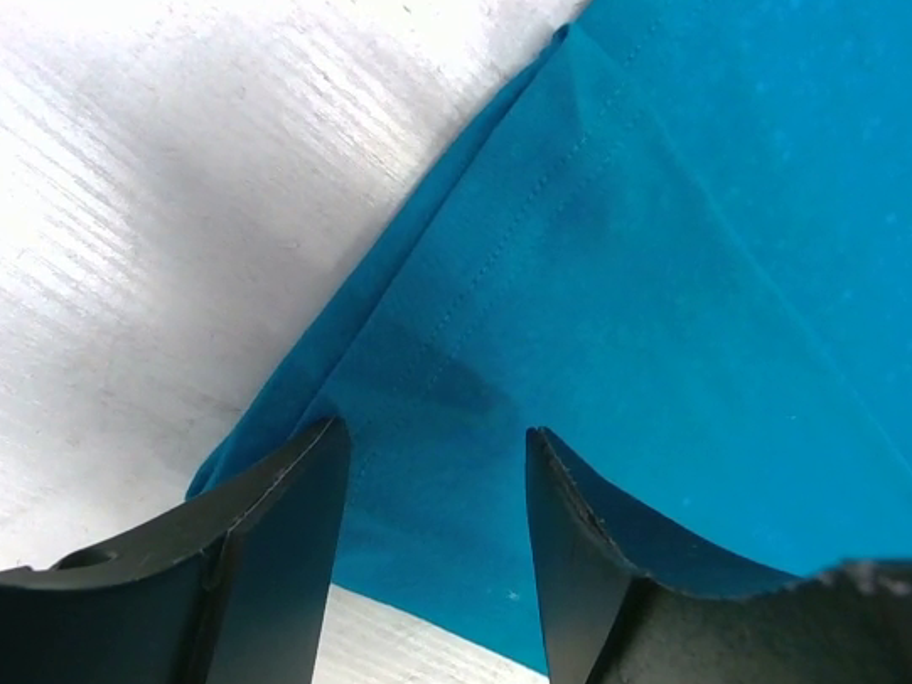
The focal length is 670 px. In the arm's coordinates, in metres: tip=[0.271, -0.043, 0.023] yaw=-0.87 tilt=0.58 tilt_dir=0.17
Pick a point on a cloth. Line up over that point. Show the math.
Cloth: at (703, 250)
Spot straight below the gripper: (421, 419)
Error right in the image ≈ 0.071 m
Error up in the image ≈ 0.037 m
Image right, in the arm's axes = (cos(yaw), sin(yaw)) = (cos(-0.87), sin(-0.87)) = (0.645, -0.764)
Image up, in the arm's axes = (-sin(yaw), cos(yaw)) = (0.764, 0.645)
Move = error right × image right + error up × image up = 0.071 × (0.645, -0.764) + 0.037 × (0.764, 0.645) = (0.074, -0.030) m
New position = tip + move = (0.271, -0.043) + (0.074, -0.030) = (0.345, -0.073) m
Length of the move = √(0.074² + (-0.030)²) = 0.080 m
Lined up already (within 0.02 m)? 0.080 ≥ 0.02, so no
